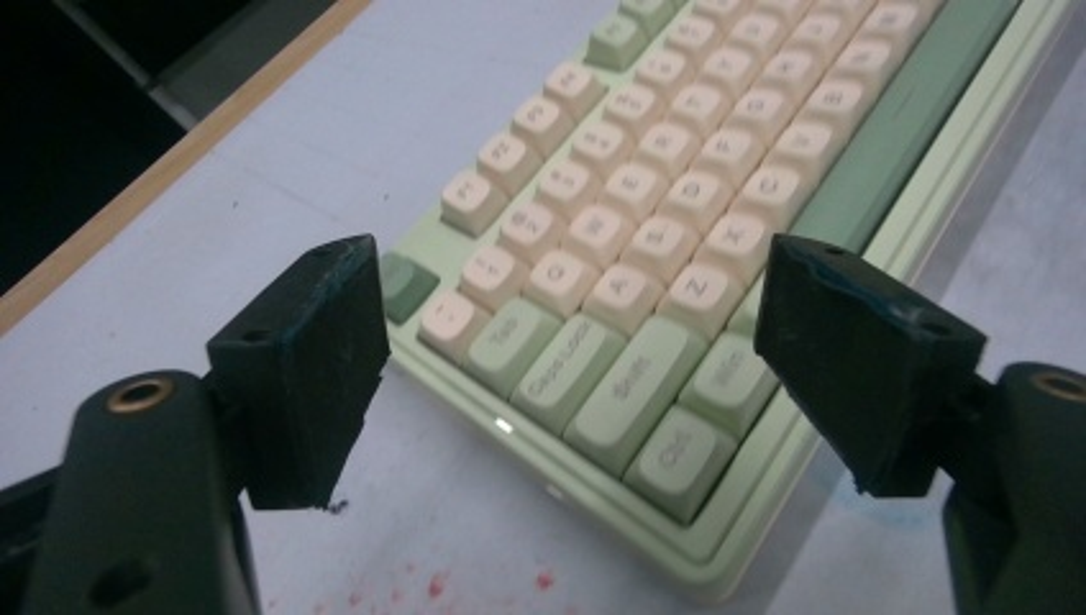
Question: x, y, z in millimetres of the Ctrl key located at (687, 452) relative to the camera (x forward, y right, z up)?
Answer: 125, 32, -32

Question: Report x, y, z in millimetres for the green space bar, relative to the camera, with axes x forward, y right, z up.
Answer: 146, 80, 28

